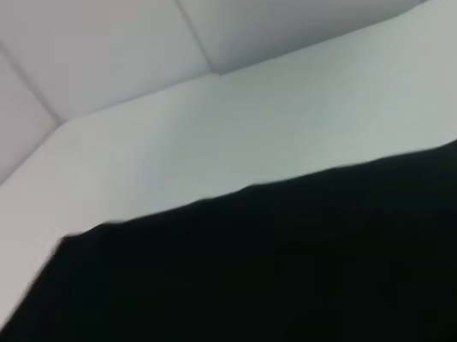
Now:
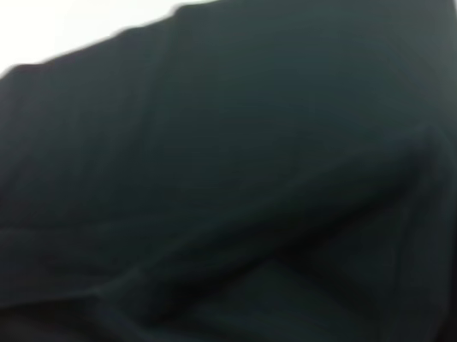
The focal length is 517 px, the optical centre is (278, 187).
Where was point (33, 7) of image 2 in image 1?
[113, 178]
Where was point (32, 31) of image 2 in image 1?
[110, 201]
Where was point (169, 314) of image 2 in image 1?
out of view
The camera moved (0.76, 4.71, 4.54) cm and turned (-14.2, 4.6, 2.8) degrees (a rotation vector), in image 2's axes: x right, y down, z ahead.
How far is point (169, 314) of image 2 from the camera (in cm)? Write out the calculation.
Same point in image 1: out of view, so can't triangulate
Depth ≈ 30.7 cm
